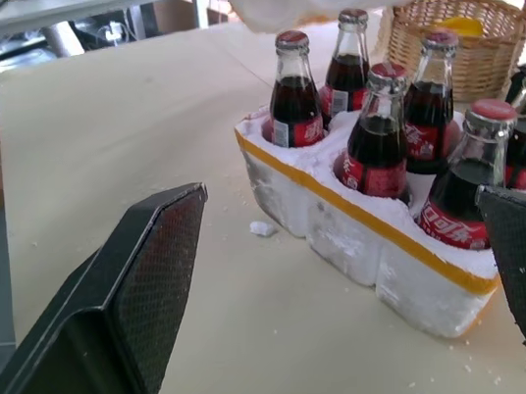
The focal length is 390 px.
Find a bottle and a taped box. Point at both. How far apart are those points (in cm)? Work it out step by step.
Bottle: pixel (450, 218), depth ≈ 24.4 cm
Taped box: pixel (438, 284), depth ≈ 25.3 cm
Difference across the image ≈ 4.5 cm
Depth difference = 25.3 - 24.4 = 0.9 cm
Total distance = sqrt(difference across the image^2 + depth difference^2) = sqrt(4.5^2 + 0.9^2) = 4.6 cm
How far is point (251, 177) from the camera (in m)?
0.383
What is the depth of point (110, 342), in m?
0.059
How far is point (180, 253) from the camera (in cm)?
8.3
